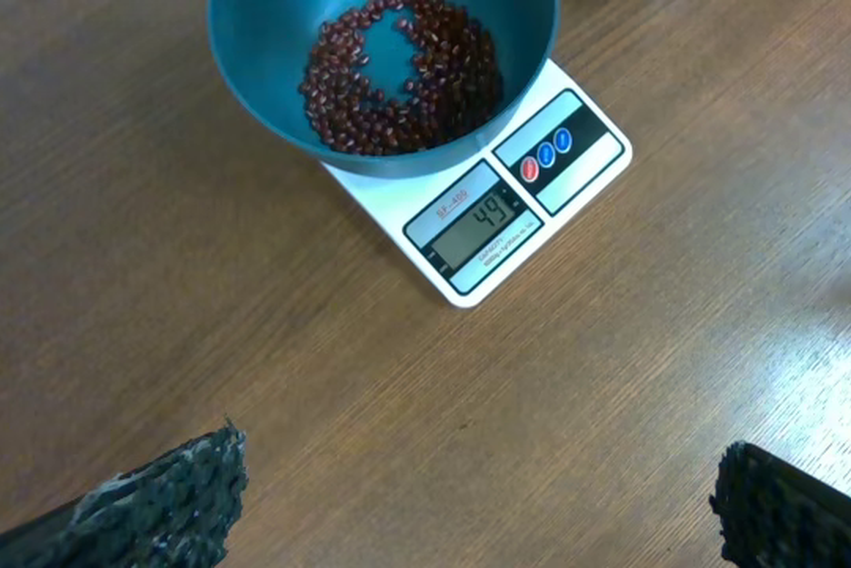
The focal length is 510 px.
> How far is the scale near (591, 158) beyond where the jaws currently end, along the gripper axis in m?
About 0.255 meters along the axis.
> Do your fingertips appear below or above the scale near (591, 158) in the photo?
In the photo, the fingertips are below the scale near (591, 158).
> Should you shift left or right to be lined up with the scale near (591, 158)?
Right.
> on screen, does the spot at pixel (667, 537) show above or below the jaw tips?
In the picture, the spot at pixel (667, 537) is below the jaw tips.
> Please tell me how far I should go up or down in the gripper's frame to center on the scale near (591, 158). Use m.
0.002 meters up.
